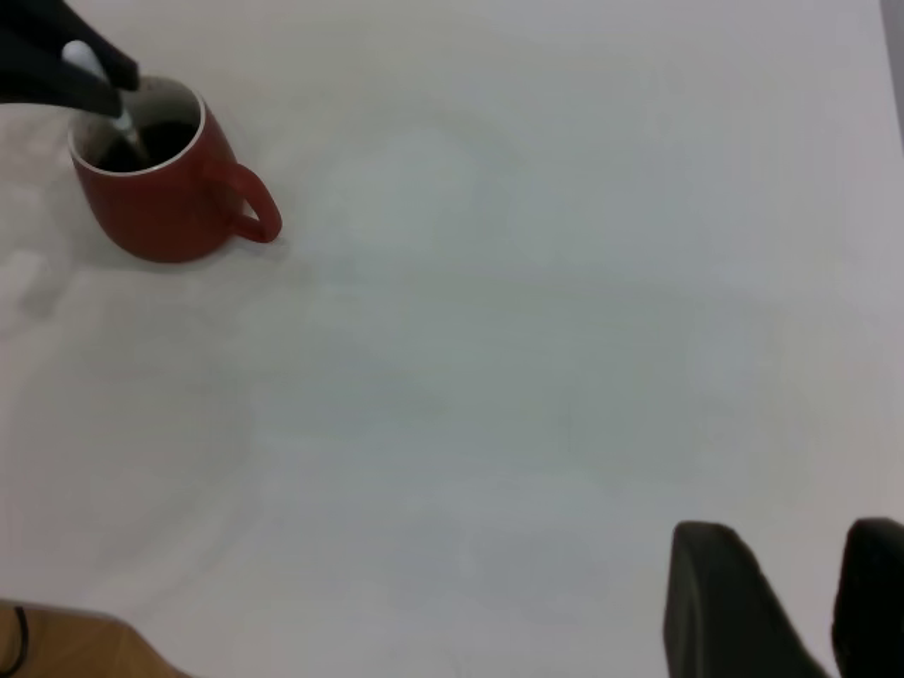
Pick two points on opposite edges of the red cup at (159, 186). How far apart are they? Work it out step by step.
True size ≈ 9.5 cm
Endpoints: (98, 221), (229, 147)
Size in pixels = sqrt((229 - 98)^2 + (221 - 147)^2) = 150 px
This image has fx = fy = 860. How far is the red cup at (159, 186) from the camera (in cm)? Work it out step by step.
Depth = focal length * true size / size in pixels = 860 * 9.5 / 150 = 54.5 cm
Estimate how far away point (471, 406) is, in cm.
52.5
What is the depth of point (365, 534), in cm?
48.5
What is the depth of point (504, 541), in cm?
48.5
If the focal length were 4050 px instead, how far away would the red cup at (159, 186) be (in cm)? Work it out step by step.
Depth = focal length * true size / size in pixels = 4050 * 9.5 / 150 = 256.5 cm
